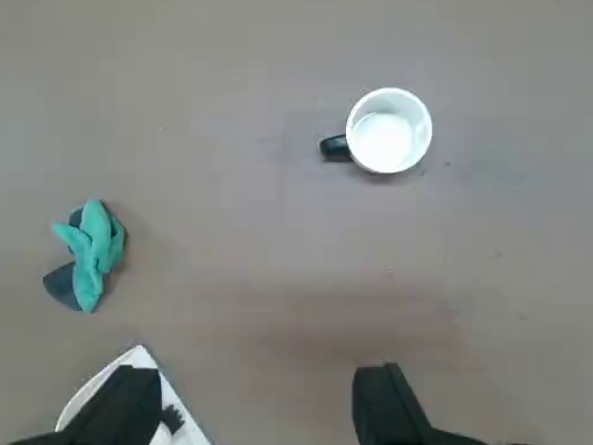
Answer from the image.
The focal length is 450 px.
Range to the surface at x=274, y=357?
From the look of it, the surface at x=274, y=357 is 24.3 inches from the camera.

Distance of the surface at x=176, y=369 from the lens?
The camera depth at the surface at x=176, y=369 is 24.7 inches.

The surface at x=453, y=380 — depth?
The distance between the camera and the surface at x=453, y=380 comes out to 23.8 inches.

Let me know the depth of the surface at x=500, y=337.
In this image, the depth of the surface at x=500, y=337 is roughly 23.6 inches.

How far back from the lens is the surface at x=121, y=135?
From where the picture was taken, the surface at x=121, y=135 is about 24.0 inches away.

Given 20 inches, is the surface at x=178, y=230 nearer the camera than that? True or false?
False

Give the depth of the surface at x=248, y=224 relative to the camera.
The surface at x=248, y=224 appears at a camera distance of 23.9 inches.

